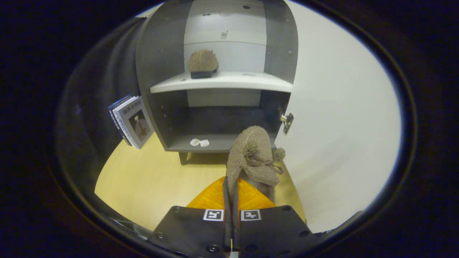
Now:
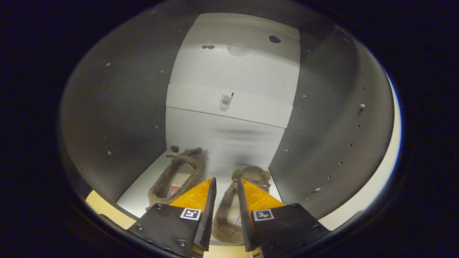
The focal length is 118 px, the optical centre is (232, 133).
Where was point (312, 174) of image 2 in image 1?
[283, 52]
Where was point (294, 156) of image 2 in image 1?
[273, 54]
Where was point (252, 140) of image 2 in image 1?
[246, 54]
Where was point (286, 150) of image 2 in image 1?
[269, 55]
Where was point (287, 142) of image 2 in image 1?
[268, 51]
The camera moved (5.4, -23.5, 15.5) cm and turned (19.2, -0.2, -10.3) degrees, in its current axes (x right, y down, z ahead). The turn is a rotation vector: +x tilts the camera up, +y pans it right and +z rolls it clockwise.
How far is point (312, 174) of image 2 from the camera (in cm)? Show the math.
Same point in image 1: (283, 52)
Lens distortion: too large to triangulate
Estimated depth ≈ 16.0 cm
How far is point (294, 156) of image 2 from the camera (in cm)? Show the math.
Same point in image 1: (273, 54)
Lens distortion: too large to triangulate
Estimated depth ≈ 23.5 cm
